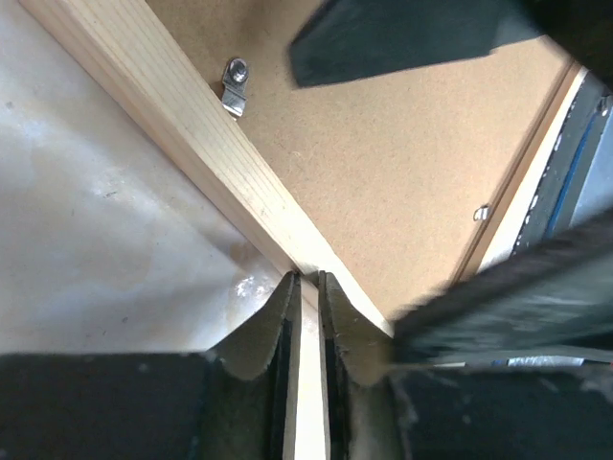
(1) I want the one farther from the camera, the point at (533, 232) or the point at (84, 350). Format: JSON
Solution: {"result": "point at (533, 232)"}
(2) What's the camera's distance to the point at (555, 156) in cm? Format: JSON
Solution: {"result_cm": 38.0}
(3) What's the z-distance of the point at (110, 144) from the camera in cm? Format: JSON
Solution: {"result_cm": 10.9}
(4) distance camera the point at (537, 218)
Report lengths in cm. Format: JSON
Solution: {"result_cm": 38.5}
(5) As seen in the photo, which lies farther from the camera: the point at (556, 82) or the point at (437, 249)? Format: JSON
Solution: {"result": "point at (556, 82)"}
